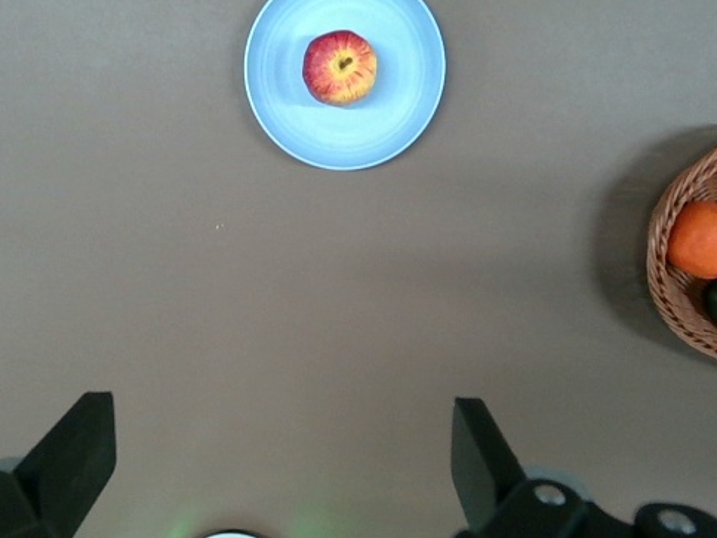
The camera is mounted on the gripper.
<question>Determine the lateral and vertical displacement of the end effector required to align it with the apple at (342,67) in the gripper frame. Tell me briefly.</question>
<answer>Move 3.1 centimetres right and 16.5 centimetres up.</answer>
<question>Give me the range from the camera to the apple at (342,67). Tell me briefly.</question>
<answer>That's 53.2 centimetres.</answer>
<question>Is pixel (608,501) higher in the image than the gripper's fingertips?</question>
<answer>No.</answer>
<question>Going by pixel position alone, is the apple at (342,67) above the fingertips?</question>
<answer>Yes.</answer>
